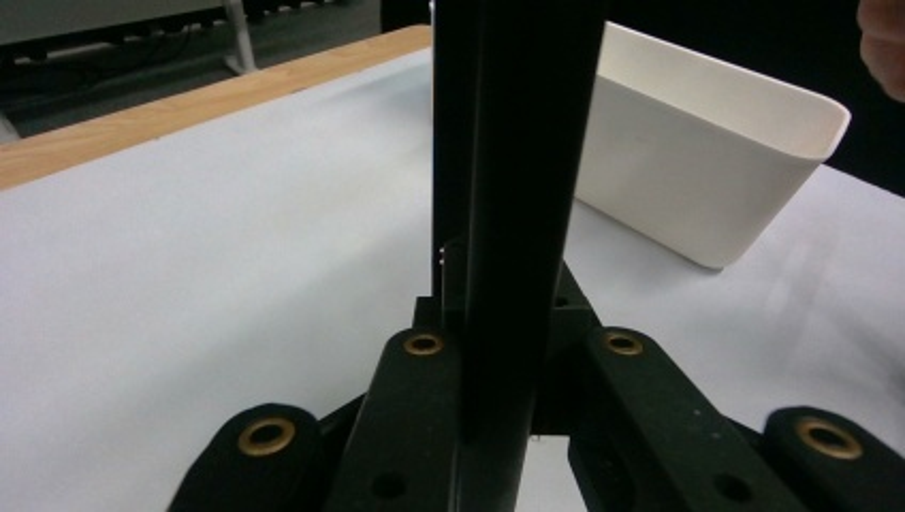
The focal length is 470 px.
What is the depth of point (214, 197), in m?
0.31
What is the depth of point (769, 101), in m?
0.31
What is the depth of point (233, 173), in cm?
33.2
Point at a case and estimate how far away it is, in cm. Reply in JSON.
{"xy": [513, 214], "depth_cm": 6.0}
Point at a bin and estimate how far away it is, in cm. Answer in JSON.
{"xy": [705, 182], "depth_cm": 27.1}
